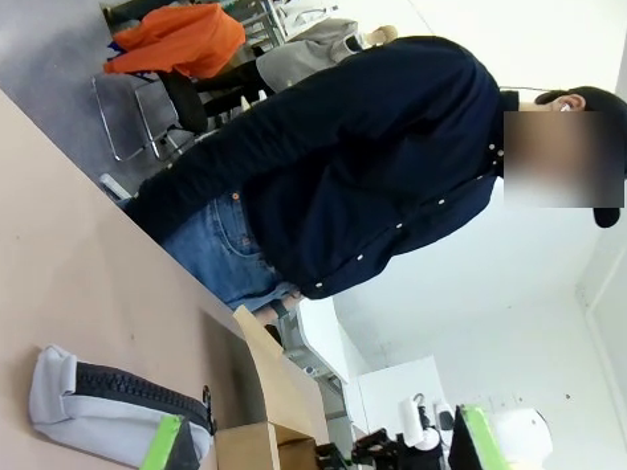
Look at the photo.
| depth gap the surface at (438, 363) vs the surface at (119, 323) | 2.98 m |
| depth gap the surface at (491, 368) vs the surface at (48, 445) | 3.01 m |
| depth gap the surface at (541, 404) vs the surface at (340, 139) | 2.30 m |
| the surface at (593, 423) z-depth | 2.90 m |
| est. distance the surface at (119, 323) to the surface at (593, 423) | 3.52 m |
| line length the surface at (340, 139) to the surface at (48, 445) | 0.63 m |
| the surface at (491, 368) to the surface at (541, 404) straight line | 0.48 m |
